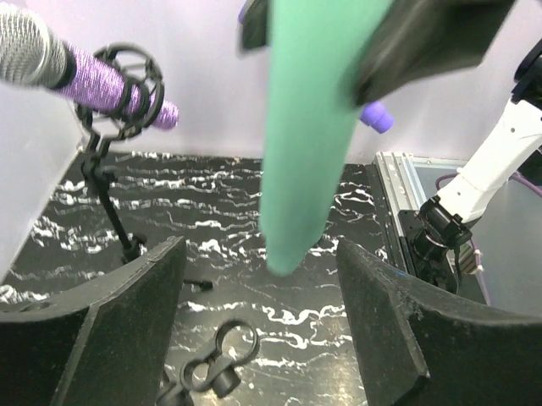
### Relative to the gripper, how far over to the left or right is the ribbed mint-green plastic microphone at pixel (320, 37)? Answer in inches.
right by 0.6 in

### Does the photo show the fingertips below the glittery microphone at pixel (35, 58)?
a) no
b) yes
b) yes

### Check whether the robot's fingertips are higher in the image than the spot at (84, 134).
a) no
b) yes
a) no

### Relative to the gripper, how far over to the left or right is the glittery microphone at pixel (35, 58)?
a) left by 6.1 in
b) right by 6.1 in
a) left by 6.1 in

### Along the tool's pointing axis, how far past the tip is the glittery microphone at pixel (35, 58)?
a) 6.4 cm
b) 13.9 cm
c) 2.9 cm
b) 13.9 cm

